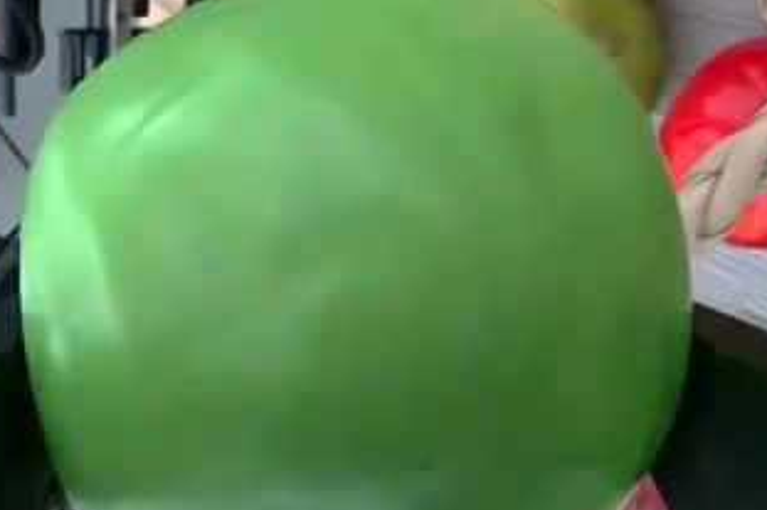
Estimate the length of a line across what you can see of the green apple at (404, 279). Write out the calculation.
Real size ≈ 6.9 cm
Edge pixels: (20, 279), (689, 279)
Size in the image = 689 - 20 = 669 px
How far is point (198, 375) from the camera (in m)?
0.073
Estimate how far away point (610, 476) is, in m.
0.080
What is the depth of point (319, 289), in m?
0.072
